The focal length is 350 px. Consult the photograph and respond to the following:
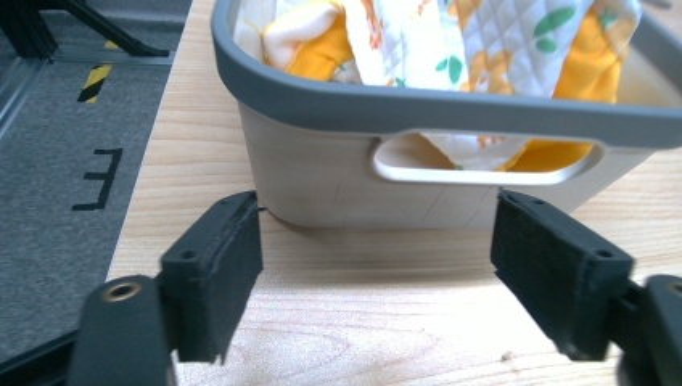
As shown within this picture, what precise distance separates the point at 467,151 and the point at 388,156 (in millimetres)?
56

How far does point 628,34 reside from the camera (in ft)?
0.452

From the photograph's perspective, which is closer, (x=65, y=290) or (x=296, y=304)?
(x=296, y=304)

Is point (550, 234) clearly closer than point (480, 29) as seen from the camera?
Yes

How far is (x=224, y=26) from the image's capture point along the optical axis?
10.9 centimetres

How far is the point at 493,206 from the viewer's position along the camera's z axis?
157 mm

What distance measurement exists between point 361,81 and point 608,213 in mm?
170

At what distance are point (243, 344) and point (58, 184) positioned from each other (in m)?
0.975

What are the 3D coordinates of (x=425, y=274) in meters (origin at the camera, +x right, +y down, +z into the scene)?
(0.042, 0.040, 0.168)

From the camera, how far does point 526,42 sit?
0.135 meters

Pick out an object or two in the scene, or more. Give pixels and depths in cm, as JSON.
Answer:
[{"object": "patterned cloth", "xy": [451, 49], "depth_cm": 17.0}, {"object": "grey basket", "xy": [451, 113], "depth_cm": 10.6}]

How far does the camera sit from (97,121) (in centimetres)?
99.3

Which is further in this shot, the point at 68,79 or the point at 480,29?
the point at 68,79

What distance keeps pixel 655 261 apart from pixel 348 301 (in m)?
0.174

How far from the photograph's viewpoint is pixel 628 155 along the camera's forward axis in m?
0.134

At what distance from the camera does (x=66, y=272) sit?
0.737 m

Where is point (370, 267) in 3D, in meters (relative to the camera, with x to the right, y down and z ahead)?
(0.015, 0.036, 0.166)

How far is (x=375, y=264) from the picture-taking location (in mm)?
168
